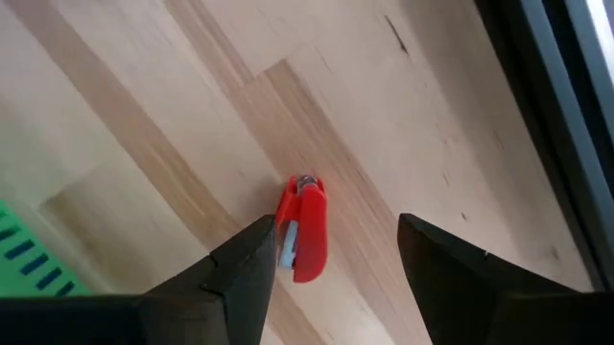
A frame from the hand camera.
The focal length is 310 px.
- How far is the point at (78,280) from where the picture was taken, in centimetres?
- Around 12.4 centimetres.
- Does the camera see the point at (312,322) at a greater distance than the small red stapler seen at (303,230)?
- yes
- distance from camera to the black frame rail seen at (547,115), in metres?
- 0.115 metres or so.
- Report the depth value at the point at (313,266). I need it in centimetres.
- I'd say 11.3 centimetres.
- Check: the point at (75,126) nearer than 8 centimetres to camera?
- no
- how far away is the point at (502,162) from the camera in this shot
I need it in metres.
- Close to 0.128 metres.
